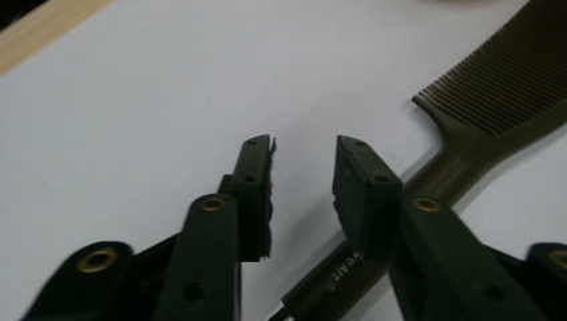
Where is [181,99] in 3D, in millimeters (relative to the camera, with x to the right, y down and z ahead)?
(-59, -35, 168)

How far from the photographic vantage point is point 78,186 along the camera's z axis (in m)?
0.156

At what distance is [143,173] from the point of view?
0.152m

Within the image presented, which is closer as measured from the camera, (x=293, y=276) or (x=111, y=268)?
(x=111, y=268)

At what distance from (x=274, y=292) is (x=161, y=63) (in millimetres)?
150

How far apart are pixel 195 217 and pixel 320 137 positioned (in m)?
0.090

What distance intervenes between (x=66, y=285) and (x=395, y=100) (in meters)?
0.142

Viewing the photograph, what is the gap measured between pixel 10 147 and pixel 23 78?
5.6cm

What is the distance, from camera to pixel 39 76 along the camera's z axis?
7.80 inches

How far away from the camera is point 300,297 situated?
10.0cm

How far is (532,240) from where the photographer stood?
0.364 ft

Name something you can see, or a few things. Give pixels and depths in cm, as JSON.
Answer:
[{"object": "comb", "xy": [502, 87], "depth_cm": 13.1}]

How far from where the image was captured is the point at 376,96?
14.6 centimetres

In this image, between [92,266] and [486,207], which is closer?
[92,266]

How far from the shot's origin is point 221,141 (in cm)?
15.2

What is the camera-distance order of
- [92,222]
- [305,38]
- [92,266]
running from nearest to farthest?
[92,266] → [92,222] → [305,38]

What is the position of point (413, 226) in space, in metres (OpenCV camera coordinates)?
(0.030, 0.015, 0.066)

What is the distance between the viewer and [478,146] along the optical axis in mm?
119
